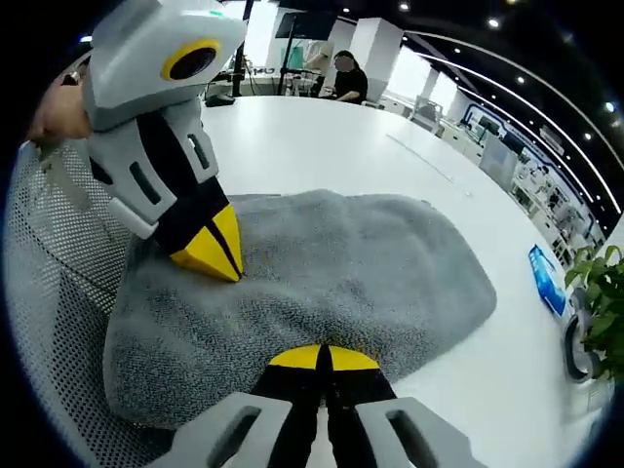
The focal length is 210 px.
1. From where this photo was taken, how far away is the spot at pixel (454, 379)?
0.113 m
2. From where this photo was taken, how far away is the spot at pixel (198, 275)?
0.127 m
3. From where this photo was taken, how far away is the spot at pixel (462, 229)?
0.262 m
